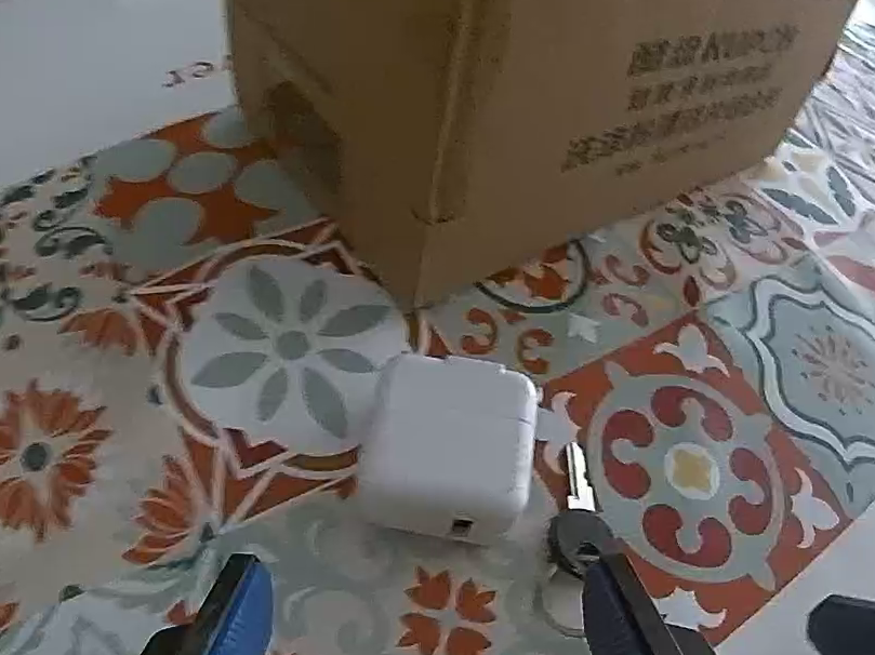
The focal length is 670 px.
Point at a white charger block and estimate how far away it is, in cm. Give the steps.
Location: (449, 442)
Edges: (437, 535), (458, 357)
Apparent size = √((458 - 437)² + (535 - 357)²) = 179 px
Real size ≈ 4.8 cm
Depth = focal length × real size / apparent size = 670 × 4.8 / 179 = 18.0 cm
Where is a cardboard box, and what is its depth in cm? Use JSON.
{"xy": [516, 18], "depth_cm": 13.4}
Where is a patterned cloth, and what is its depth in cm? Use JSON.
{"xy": [107, 379], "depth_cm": 20.2}
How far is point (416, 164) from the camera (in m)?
0.171
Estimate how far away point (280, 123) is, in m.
0.240
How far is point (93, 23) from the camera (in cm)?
32.9
